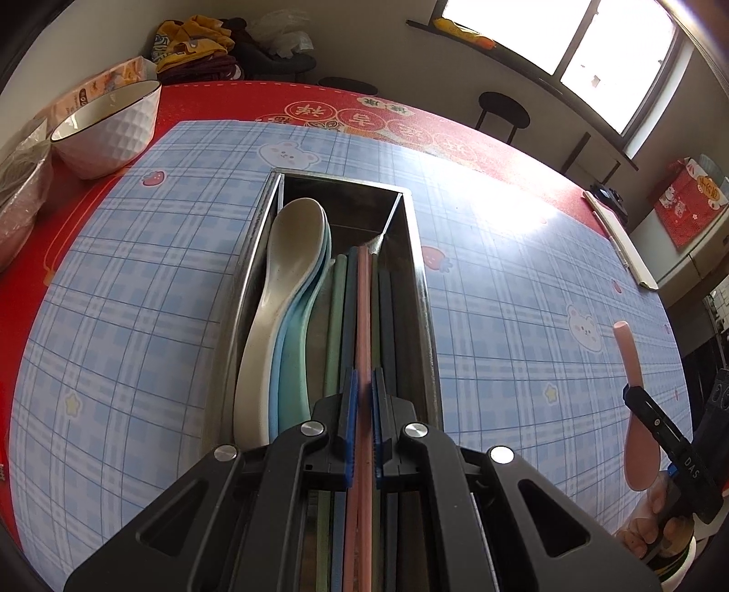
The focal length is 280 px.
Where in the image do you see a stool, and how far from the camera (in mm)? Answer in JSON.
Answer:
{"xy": [504, 112], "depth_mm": 870}

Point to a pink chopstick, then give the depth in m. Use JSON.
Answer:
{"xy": [363, 310], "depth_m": 0.157}

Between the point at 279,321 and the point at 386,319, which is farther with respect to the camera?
the point at 386,319

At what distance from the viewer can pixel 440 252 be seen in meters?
0.22

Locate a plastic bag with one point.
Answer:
[18, 191]

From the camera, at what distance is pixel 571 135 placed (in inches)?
36.67

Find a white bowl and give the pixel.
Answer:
(110, 123)

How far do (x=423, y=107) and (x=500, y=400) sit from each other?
4.021 ft

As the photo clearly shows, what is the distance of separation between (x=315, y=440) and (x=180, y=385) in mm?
97

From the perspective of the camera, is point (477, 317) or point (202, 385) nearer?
point (202, 385)

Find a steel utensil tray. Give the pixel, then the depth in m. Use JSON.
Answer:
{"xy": [415, 255], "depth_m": 0.154}

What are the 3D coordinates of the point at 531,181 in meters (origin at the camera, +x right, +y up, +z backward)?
(0.290, 0.210, -0.386)

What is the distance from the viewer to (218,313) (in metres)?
0.15

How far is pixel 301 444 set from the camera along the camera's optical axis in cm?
7.2

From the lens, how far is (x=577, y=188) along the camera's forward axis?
48.7 cm

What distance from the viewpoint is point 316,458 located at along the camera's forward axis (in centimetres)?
7.1

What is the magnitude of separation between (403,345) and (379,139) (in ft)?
0.93

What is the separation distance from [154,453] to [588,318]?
0.39 meters

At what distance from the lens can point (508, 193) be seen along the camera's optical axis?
324 millimetres

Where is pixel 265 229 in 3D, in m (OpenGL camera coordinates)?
(-0.054, 0.041, -0.146)

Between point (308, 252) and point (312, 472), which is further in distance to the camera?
point (308, 252)

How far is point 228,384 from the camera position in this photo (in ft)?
0.32
